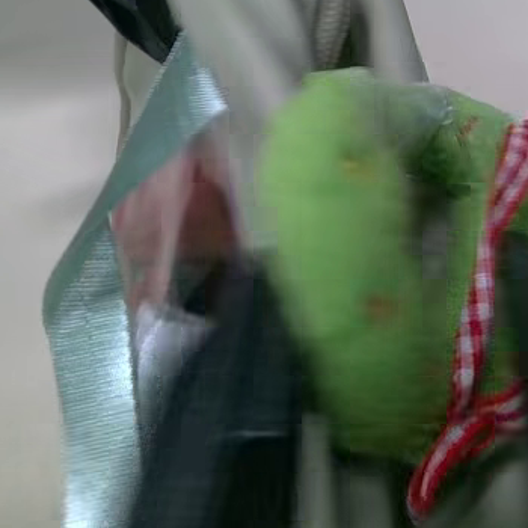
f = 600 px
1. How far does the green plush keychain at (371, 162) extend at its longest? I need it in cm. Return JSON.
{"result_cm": 4.9}
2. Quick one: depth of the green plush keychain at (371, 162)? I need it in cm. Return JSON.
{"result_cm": 8.0}
